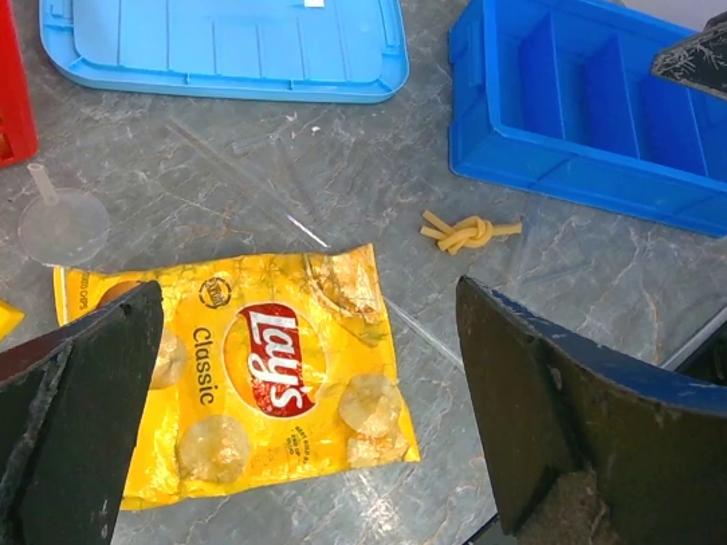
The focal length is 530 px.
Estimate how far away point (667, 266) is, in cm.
54.0
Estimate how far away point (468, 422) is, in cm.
42.4
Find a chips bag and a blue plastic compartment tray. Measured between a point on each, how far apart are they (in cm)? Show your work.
Chips bag: at (272, 389), depth ≈ 37.9 cm
Blue plastic compartment tray: at (612, 128), depth ≈ 54.1 cm
Gap across the image ≈ 40.4 cm
Depth gap = 54.1 - 37.9 = 16.2 cm
Straight-line distance = √(gap across the image² + depth gap²) = √(40.4² + 16.2²) = 43.5 cm
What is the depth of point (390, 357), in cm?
41.7
